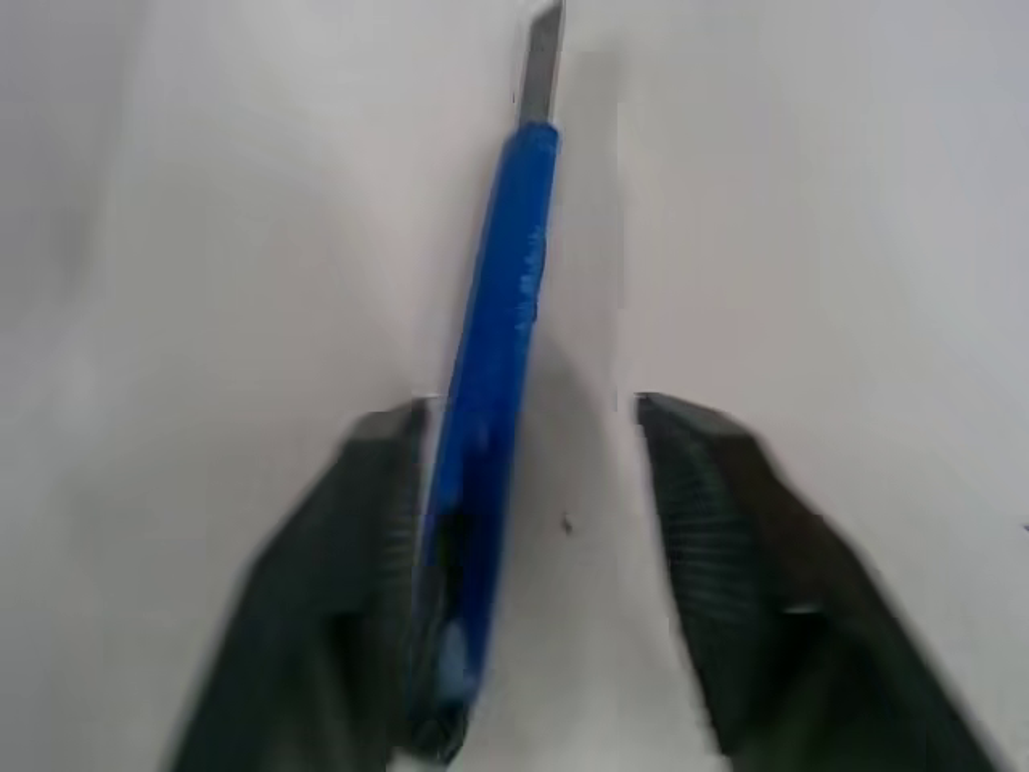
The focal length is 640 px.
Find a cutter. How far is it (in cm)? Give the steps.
Position in the image: (500, 356)
Edge pixels: (453, 374), (523, 385)
Size in pixels = √((523 - 453)² + (385 - 374)²) = 71 px
Real size ≈ 1.3 cm
Distance from the camera = focal length · real size / size in pixels = 640 · 1.3 / 71 = 11.7 cm
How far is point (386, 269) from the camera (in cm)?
14.0
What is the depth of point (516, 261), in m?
0.120
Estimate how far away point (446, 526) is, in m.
0.096
